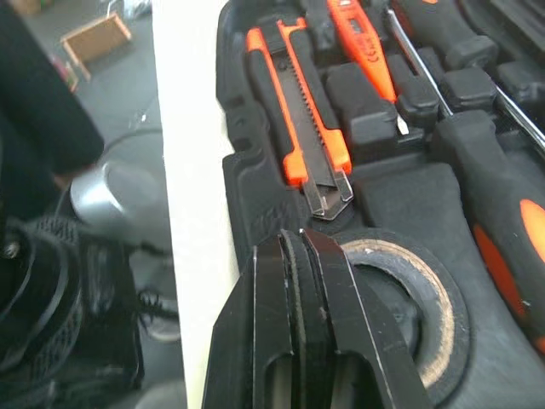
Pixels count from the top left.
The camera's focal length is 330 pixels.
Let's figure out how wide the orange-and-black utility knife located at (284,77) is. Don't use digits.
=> Three centimetres.
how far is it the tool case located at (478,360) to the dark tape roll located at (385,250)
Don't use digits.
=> Four centimetres.
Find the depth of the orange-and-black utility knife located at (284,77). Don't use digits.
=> Eighteen centimetres.
